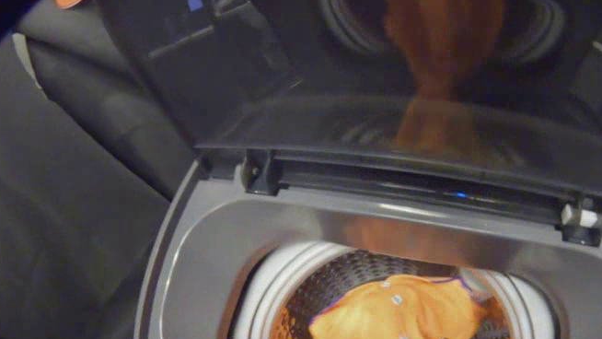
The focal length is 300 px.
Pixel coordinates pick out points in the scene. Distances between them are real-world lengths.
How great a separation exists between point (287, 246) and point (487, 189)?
0.19 meters

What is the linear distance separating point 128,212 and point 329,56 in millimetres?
898

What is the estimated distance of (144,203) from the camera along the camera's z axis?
33.63 inches

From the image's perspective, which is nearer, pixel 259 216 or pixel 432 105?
pixel 432 105

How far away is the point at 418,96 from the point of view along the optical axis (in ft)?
0.48

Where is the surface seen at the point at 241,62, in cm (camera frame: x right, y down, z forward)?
(-3.9, -7.5, 16.7)

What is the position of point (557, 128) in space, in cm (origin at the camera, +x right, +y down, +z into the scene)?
(13.1, -3.5, 11.4)

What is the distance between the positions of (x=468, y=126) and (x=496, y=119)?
1.7 cm

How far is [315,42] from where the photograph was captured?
138mm

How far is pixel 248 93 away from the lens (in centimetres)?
18.9

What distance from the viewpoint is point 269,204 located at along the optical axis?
23.1 cm

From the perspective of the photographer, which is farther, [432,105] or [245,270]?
[245,270]

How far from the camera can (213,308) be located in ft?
0.73

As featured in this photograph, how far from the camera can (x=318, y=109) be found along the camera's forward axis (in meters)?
0.18

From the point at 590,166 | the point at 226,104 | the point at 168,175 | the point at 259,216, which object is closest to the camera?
the point at 590,166

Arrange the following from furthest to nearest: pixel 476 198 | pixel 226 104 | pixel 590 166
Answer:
pixel 226 104, pixel 476 198, pixel 590 166

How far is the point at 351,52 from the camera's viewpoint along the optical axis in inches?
5.37

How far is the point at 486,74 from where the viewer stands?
115 millimetres

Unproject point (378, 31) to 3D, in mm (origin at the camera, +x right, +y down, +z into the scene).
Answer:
(30, -75, 121)

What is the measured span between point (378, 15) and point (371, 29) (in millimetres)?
10

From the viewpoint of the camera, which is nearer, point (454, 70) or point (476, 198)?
point (454, 70)

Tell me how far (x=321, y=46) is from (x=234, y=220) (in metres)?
0.17

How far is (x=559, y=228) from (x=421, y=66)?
5.74 inches
